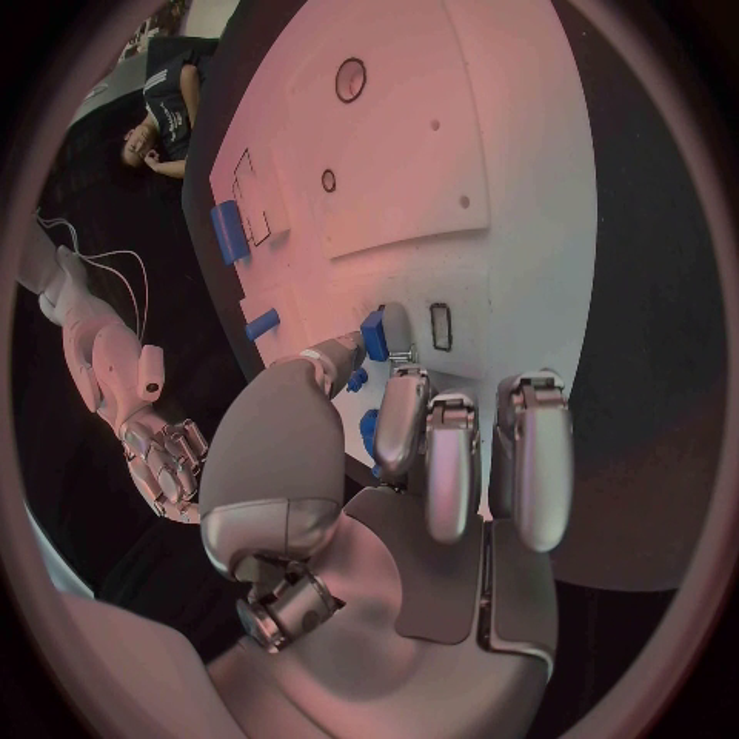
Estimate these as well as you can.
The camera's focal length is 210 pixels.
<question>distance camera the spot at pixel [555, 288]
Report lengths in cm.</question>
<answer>7.6</answer>
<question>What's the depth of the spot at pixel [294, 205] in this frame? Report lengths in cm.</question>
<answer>14.1</answer>
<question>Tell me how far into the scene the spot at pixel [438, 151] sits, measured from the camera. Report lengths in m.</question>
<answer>0.074</answer>
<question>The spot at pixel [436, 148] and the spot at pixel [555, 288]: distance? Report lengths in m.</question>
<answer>0.077</answer>
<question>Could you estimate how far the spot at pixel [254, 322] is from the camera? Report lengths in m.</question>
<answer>0.196</answer>
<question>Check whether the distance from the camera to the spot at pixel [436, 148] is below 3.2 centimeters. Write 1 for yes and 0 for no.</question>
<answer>0</answer>
